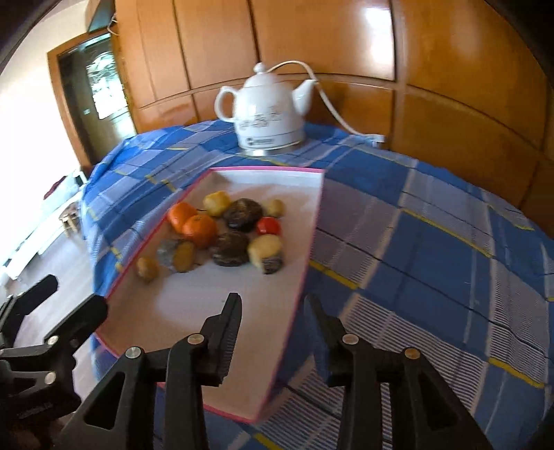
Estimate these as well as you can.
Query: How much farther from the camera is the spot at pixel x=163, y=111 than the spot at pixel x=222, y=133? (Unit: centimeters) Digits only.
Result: 33.7
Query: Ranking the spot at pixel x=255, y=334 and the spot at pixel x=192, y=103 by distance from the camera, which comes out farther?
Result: spot at pixel x=192, y=103
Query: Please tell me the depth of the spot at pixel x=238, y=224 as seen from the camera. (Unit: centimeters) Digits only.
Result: 24.1
